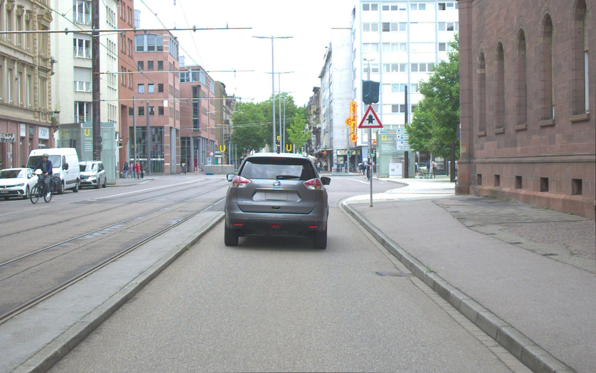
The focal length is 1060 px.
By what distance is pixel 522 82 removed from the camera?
105 ft

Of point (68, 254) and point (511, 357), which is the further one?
point (68, 254)

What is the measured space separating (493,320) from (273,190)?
8208 millimetres

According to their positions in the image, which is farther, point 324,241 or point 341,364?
point 324,241

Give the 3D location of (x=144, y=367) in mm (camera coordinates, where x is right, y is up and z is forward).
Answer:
(-1061, -1278, 7429)

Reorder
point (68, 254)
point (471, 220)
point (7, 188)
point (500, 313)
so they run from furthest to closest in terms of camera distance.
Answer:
1. point (7, 188)
2. point (471, 220)
3. point (68, 254)
4. point (500, 313)

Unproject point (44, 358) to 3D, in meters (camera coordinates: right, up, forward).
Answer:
(-1.72, -1.20, 7.30)

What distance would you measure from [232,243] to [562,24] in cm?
1386

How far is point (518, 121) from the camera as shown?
32511mm

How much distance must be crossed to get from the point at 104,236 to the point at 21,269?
18.0 ft

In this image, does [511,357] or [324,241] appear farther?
[324,241]

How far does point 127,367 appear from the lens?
24.3 ft

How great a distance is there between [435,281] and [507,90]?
21.8 meters

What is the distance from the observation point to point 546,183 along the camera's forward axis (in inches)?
1121

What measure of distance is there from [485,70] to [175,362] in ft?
105

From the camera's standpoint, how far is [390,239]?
2048 cm

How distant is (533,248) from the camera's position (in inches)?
629

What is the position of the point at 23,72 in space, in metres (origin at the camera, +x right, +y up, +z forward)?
(-16.58, 6.66, 64.59)

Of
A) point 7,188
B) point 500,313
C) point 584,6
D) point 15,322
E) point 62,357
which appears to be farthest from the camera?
point 7,188

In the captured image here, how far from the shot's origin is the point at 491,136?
37.2m

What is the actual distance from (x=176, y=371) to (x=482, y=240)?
1114cm

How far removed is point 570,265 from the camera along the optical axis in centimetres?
1343

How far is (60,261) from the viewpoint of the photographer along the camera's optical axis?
46.5 feet
